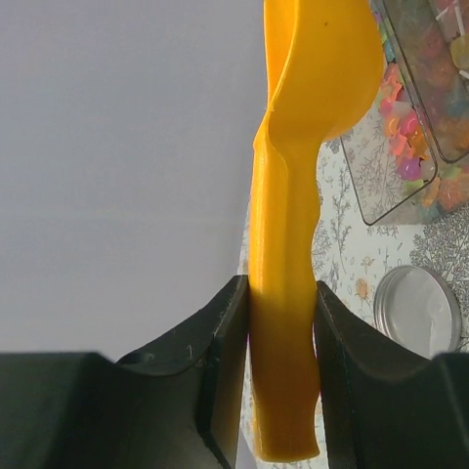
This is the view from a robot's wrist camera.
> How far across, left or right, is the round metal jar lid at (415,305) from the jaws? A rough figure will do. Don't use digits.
right four inches
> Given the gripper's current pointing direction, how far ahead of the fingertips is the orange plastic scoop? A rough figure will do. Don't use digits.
two inches
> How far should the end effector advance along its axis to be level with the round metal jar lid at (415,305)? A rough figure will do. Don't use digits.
three inches
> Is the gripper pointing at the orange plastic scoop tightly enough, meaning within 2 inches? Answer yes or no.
no
